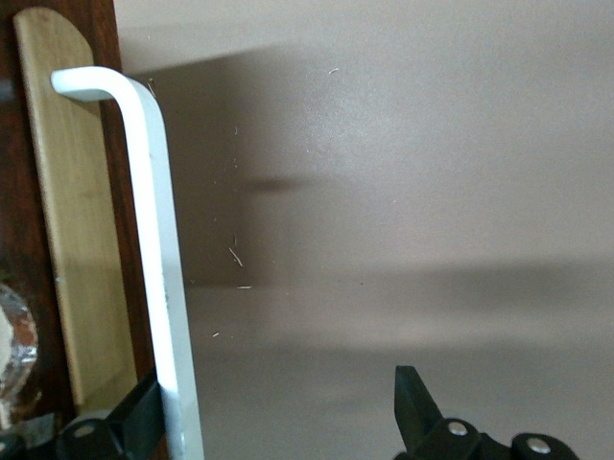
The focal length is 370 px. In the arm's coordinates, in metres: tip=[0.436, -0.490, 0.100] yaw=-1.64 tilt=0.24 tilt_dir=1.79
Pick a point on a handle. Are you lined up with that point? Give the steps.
Handle: at (83, 83)
Spot straight below the gripper: (329, 297)
Offset right in the picture ≈ -0.059 m
Offset up in the picture ≈ 0.120 m
Picture right, in the arm's axes = (cos(yaw), sin(yaw)) = (cos(-1.64), sin(-1.64)) = (-0.069, -0.998)
Picture up, in the arm's axes = (-sin(yaw), cos(yaw)) = (0.998, -0.069)
Move = offset right × picture right + offset up × picture up = -0.059 × (-0.069, -0.998) + 0.120 × (0.998, -0.069) = (0.124, 0.051) m
Goal = tip + move = (0.436, -0.490) + (0.124, 0.051) = (0.560, -0.439) m
Distance to move = √(0.124² + 0.051²) = 0.134 m
Lined up (within 0.02 m)? 0.134 ≥ 0.02, so no
